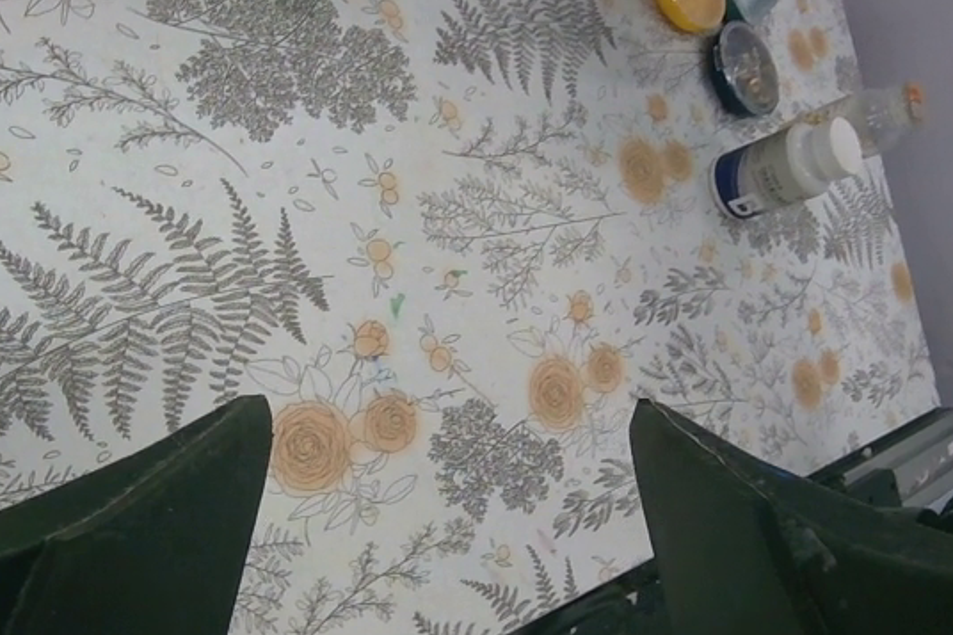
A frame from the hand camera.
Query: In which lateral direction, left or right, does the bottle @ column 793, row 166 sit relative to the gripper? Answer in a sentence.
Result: Compared with the jaws, the bottle @ column 793, row 166 is off to the right.
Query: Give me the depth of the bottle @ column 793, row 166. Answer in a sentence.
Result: The camera is separated from the bottle @ column 793, row 166 by 17.7 inches.
